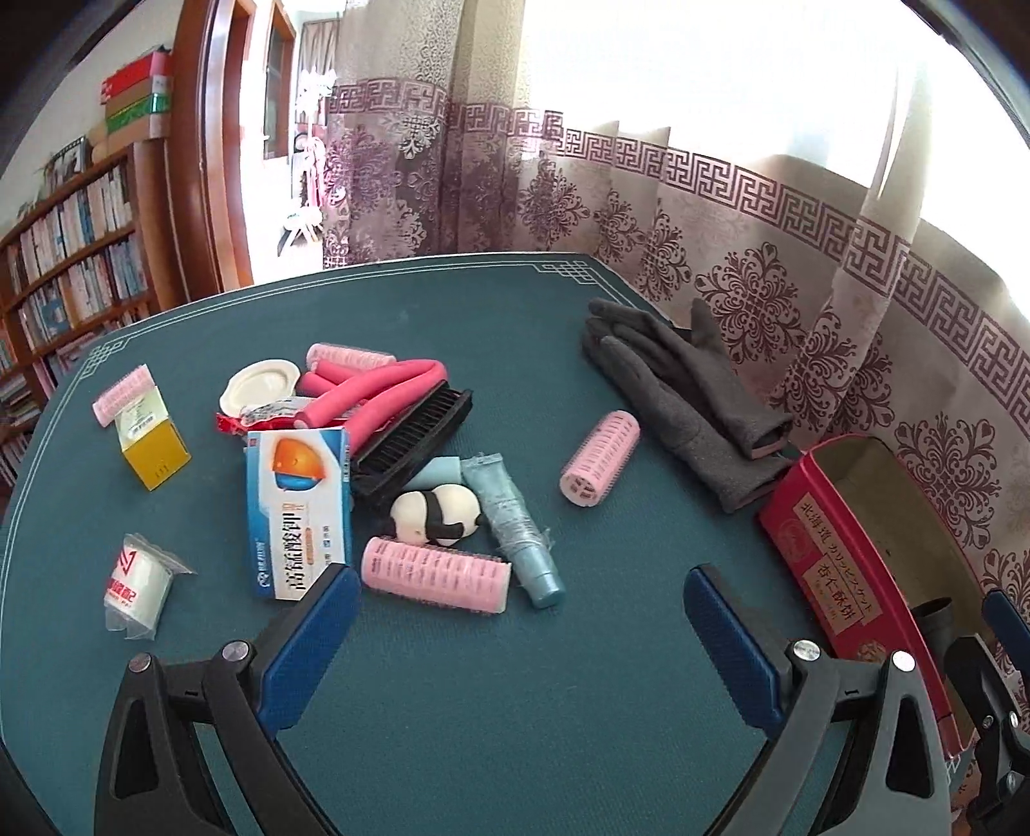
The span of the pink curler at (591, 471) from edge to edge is 2.9 centimeters.
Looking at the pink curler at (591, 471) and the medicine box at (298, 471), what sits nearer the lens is the medicine box.
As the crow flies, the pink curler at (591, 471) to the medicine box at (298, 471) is 15.8 centimeters.
